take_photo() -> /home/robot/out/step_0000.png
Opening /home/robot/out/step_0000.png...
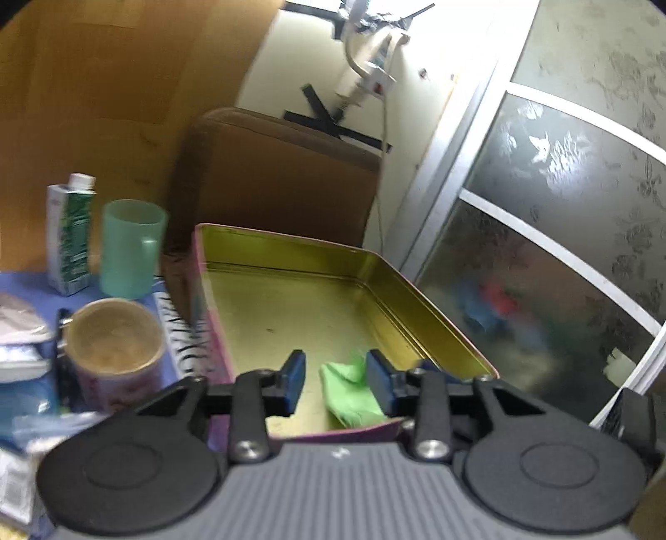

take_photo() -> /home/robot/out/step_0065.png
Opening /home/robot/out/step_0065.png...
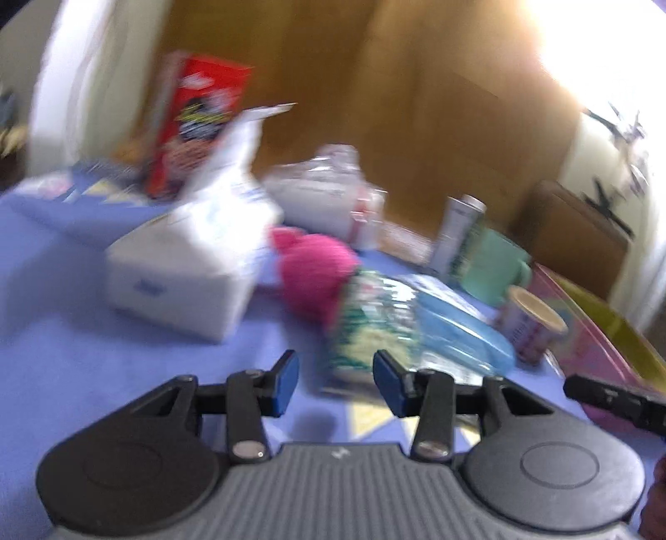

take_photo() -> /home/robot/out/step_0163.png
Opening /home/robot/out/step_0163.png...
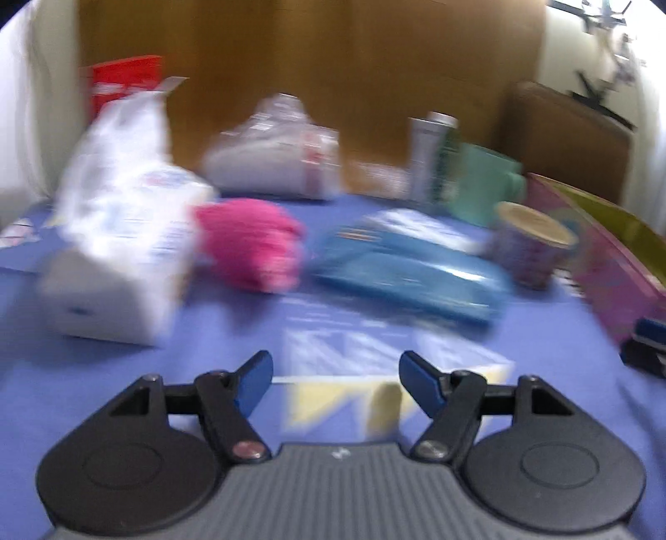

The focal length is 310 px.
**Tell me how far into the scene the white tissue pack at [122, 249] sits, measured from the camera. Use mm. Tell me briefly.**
Its depth is about 128 mm.

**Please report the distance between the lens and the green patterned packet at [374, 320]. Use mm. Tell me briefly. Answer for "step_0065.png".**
The camera is 187 mm from the green patterned packet at [374, 320].

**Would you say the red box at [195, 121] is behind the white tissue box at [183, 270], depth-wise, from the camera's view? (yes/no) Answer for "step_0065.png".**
yes

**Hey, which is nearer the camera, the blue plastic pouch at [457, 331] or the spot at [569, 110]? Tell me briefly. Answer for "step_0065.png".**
The blue plastic pouch at [457, 331], it seems.

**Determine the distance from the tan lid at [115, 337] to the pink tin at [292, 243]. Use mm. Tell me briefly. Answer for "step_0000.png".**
Just about 285 mm.

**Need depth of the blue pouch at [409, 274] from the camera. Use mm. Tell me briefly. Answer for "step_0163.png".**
It's about 198 mm away.

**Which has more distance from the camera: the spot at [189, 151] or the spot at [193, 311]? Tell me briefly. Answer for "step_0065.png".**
The spot at [189, 151] lies farther out.

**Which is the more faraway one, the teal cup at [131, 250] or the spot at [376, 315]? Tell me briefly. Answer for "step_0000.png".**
The spot at [376, 315], by depth.

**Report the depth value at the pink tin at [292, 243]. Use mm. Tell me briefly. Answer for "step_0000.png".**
427 mm.

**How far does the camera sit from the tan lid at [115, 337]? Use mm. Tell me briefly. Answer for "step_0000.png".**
174 mm.

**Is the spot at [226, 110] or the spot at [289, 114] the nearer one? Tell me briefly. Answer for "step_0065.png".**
The spot at [226, 110] is nearer.

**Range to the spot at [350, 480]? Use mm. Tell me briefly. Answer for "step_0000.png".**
It's roughly 52 mm from the lens.

